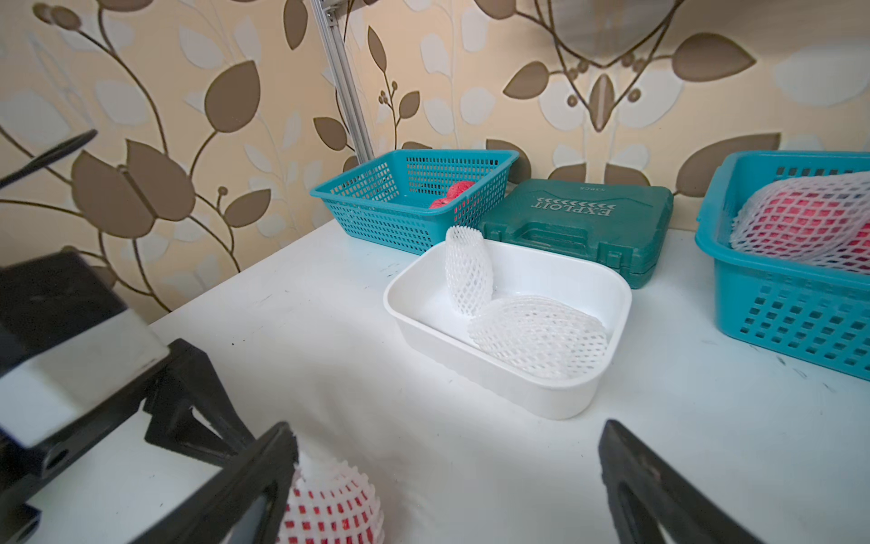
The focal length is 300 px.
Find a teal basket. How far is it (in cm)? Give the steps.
Position in the image: (367, 210)
Opposite edges: (322, 200), (497, 203)
Size in pixels = √((497 − 322)² + (203 − 200)²) = 175 px
Actual size ≈ 33.3 cm
Distance = focal length × actual size / size in pixels = 300 × 33.3 / 175 = 57.1 cm
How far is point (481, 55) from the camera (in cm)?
55.0
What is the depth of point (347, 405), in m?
0.324
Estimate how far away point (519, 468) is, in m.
0.247
